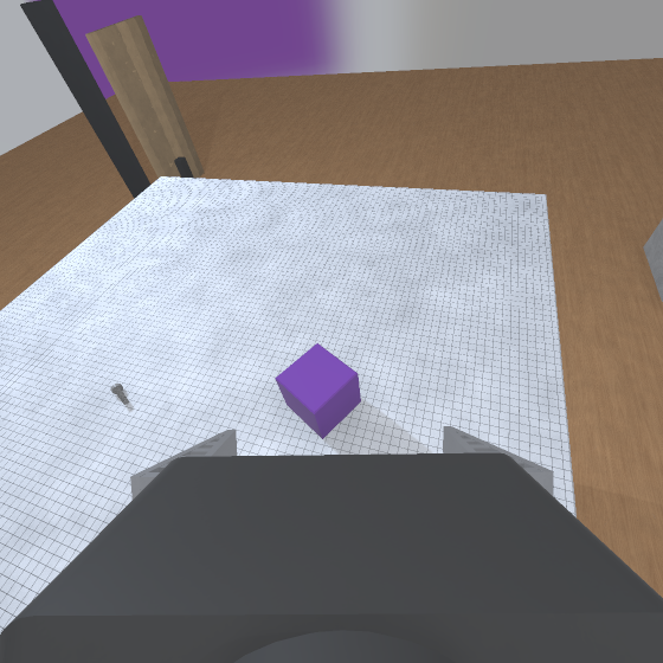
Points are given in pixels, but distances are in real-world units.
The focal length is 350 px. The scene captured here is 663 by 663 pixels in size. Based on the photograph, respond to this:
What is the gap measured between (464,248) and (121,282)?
0.50 metres

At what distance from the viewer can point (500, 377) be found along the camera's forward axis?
350 millimetres

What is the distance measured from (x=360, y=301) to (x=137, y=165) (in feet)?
7.83

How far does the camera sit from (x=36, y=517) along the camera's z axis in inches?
12.42

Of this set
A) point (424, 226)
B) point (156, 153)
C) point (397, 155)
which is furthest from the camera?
point (397, 155)

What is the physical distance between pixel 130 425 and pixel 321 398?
21.5 centimetres

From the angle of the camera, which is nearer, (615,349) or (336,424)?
(336,424)

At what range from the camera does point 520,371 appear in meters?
0.35

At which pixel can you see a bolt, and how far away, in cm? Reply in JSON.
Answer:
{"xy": [118, 391], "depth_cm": 38.5}

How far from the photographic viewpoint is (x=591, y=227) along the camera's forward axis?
1809mm

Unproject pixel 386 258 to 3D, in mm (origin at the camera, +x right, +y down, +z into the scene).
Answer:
(77, -101, 487)

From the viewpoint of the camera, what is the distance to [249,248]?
0.54 m

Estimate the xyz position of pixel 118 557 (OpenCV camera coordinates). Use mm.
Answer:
(-39, 42, 65)

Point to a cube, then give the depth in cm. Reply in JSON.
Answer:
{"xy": [320, 390], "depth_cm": 30.3}

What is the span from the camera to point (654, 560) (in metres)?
0.93

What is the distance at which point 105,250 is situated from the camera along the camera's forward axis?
0.59 meters

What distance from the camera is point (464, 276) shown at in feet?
1.47

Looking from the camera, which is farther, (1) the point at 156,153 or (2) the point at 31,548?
(1) the point at 156,153

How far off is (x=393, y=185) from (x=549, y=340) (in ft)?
7.17
